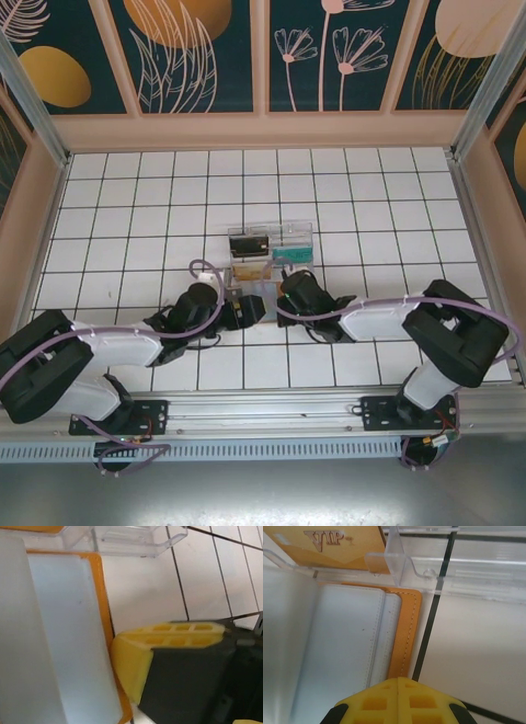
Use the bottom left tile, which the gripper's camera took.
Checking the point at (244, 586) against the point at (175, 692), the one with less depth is the point at (175, 692).
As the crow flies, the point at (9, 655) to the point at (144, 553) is 152 millimeters.
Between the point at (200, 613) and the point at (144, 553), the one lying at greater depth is the point at (200, 613).
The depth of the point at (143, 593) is 221 millimeters.
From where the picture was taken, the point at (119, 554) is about 207 millimeters away.
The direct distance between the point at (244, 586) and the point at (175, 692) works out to 289 millimeters.
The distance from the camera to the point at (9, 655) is 106 millimeters.
